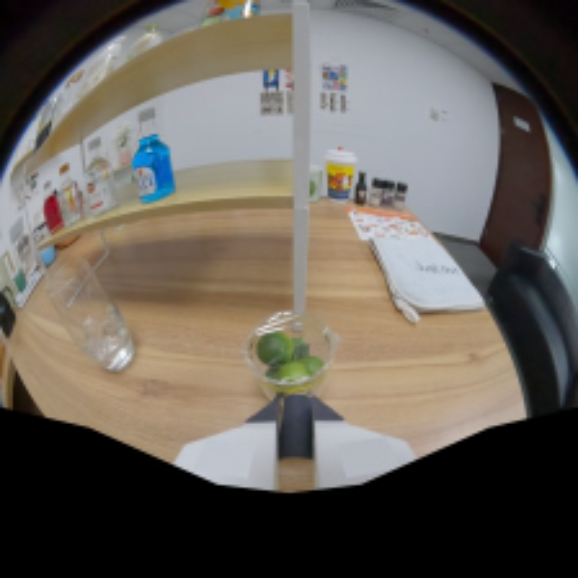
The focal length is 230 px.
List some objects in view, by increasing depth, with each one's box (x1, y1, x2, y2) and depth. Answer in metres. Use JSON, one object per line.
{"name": "blue liquid bottle", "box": [132, 108, 175, 204], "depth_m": 0.152}
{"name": "wooden shelf", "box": [39, 160, 294, 248], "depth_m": 0.186}
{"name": "white zippered pouch", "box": [369, 237, 485, 323], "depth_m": 0.309}
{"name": "clear glass bottle", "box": [382, 181, 395, 209], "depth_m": 0.545}
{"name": "clear glass bottle", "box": [395, 183, 408, 212], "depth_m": 0.552}
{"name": "clear glass bottle", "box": [369, 178, 382, 206], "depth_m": 0.570}

